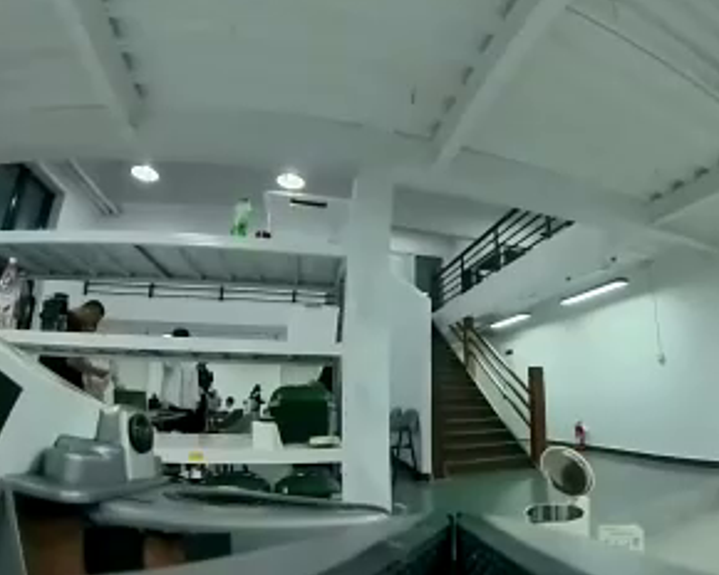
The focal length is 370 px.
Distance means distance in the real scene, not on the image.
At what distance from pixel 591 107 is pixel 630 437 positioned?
13.556 feet

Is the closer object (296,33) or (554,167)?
(296,33)

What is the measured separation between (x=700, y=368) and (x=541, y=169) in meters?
2.895

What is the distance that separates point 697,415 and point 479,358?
304.3 centimetres

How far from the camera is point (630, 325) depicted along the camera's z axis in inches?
157.72

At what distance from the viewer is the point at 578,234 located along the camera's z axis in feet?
11.565

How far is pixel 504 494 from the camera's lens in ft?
9.714

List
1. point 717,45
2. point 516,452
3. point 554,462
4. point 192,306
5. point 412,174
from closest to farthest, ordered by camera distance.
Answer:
point 554,462, point 717,45, point 412,174, point 516,452, point 192,306

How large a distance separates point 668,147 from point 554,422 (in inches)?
187.80

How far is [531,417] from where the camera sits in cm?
401.1

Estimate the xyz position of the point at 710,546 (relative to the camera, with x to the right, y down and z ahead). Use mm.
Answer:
(2415, 1851, 1505)

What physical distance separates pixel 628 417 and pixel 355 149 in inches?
178.82

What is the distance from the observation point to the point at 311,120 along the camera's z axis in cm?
239.0

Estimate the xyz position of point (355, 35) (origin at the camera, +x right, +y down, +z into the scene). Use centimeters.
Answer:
(-7.1, -124.7, 174.4)

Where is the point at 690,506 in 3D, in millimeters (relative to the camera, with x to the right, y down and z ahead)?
(2825, 1922, 2085)

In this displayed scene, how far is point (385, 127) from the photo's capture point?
239.6 centimetres

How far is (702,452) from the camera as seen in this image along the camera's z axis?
8.681 feet

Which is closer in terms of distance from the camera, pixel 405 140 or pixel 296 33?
pixel 296 33

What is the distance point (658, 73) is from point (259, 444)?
8.779ft

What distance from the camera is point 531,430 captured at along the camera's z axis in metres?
3.983

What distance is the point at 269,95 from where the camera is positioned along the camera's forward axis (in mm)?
2194

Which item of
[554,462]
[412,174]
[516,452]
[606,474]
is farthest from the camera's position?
[516,452]

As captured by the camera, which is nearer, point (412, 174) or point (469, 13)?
point (469, 13)
